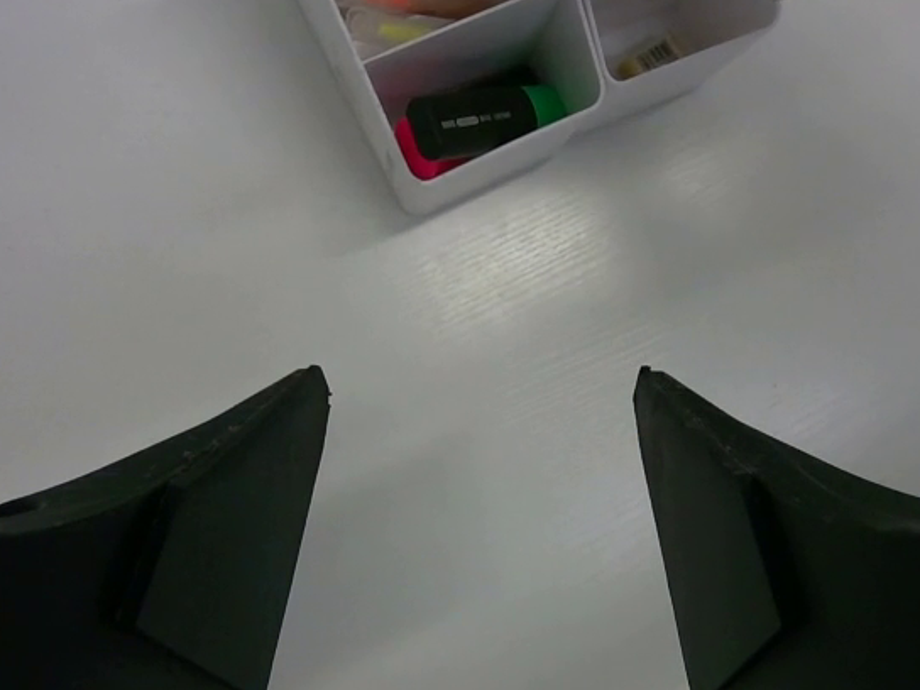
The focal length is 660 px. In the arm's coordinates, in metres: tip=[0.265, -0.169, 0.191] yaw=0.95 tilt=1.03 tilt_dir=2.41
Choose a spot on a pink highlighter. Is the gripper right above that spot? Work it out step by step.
Pink highlighter: pixel (421, 166)
Going straight down, the gripper lands at: (429, 392)
Error right in the picture ≈ -0.008 m
Error up in the picture ≈ 0.090 m
Picture right, in the arm's axes = (cos(yaw), sin(yaw)) = (cos(0.95), sin(0.95)) = (0.582, 0.813)
Picture up, in the arm's axes = (-sin(yaw), cos(yaw)) = (-0.813, 0.582)
Move = error right · picture right + error up · picture up = -0.008 · (0.582, 0.813) + 0.090 · (-0.813, 0.582) = (-0.078, 0.046) m
Goal = tip + move = (0.265, -0.169) + (-0.078, 0.046) = (0.187, -0.123) m
Length of the move = √((-0.078)² + 0.046²) = 0.091 m
Lined up (within 0.02 m)? 0.091 ≥ 0.02, so no
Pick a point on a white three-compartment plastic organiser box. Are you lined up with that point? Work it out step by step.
White three-compartment plastic organiser box: pixel (489, 26)
Going straight down, the gripper lands at: (429, 392)
Error right in the picture ≈ 0.019 m
Error up in the picture ≈ 0.147 m
Picture right, in the arm's axes = (cos(yaw), sin(yaw)) = (cos(0.95), sin(0.95)) = (0.582, 0.813)
Picture up, in the arm's axes = (-sin(yaw), cos(yaw)) = (-0.813, 0.582)
Move = error right · picture right + error up · picture up = 0.019 · (0.582, 0.813) + 0.147 · (-0.813, 0.582) = (-0.108, 0.101) m
Goal = tip + move = (0.265, -0.169) + (-0.108, 0.101) = (0.157, -0.068) m
Length of the move = √((-0.108)² + 0.101²) = 0.148 m
Lined up (within 0.02 m)? 0.148 ≥ 0.02, so no
